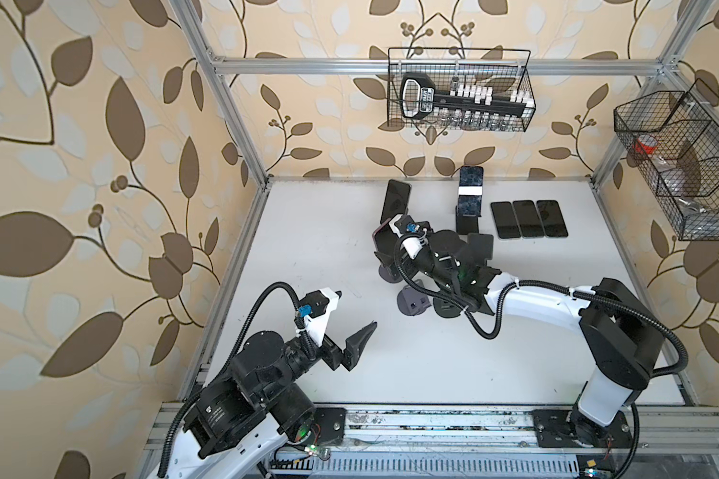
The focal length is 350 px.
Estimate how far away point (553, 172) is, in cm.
124.8
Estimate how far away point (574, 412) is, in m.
0.656
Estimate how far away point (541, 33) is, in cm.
88.5
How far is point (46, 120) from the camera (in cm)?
54.1
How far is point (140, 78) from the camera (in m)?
0.726
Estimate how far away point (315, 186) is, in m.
1.223
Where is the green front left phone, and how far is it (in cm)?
(529, 223), 110.5 cm
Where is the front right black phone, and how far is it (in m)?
(505, 216), 1.129 m
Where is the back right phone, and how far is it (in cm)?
(471, 178), 103.0 cm
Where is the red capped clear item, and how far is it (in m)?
(646, 145), 0.892 m
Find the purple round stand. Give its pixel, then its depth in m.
(385, 273), 0.995 m
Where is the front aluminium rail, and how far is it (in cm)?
(380, 441), 73.8 cm
